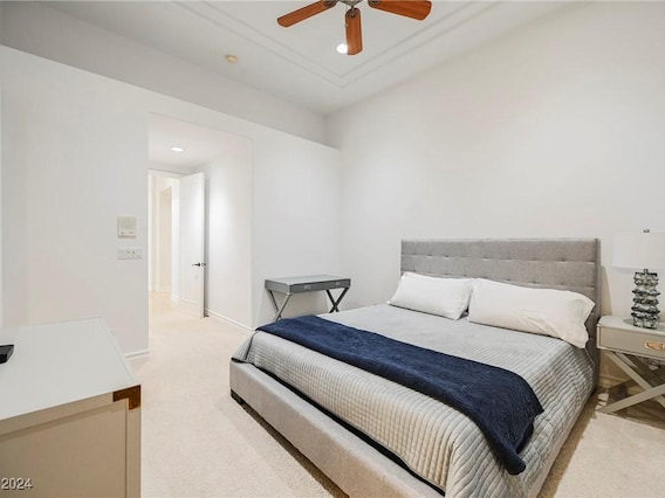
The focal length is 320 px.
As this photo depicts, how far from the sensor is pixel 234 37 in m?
3.19

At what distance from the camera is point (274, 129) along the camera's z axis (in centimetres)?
438

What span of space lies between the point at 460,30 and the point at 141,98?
9.88ft

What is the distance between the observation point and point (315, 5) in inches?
82.6

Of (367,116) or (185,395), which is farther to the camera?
(367,116)

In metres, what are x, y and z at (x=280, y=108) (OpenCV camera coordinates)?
(-0.72, -1.96, 4.51)

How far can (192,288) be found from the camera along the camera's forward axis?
16.7ft

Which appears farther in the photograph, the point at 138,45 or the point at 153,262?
the point at 153,262

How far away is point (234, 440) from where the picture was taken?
192 cm

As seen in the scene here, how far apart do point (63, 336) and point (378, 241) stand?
339cm

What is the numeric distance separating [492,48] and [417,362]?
123 inches

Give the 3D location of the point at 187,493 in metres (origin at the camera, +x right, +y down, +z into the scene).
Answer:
(-0.68, 1.15, 1.53)

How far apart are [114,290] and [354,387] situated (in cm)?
247

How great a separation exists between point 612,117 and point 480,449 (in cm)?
272

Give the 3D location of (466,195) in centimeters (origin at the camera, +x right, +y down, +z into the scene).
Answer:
(140, -55, 332)

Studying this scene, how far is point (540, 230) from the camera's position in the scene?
2.81 m

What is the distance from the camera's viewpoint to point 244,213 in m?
4.07

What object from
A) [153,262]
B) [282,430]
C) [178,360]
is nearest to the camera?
[282,430]

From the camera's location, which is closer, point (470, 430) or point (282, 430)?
point (470, 430)

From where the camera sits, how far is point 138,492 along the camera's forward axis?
2.99 feet

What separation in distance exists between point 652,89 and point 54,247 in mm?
4674

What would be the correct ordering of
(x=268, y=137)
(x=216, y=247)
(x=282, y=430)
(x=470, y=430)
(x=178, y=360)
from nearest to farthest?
(x=470, y=430) < (x=282, y=430) < (x=178, y=360) < (x=268, y=137) < (x=216, y=247)

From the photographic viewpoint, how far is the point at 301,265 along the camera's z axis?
14.3ft
